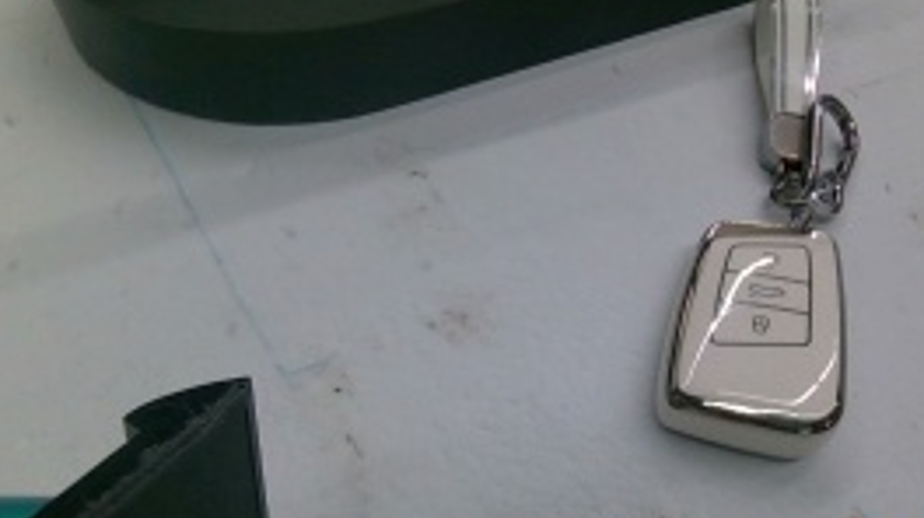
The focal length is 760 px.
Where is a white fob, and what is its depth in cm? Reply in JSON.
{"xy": [754, 351], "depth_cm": 17.6}
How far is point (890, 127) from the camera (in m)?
0.253
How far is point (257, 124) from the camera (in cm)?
22.8
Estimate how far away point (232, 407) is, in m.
0.086
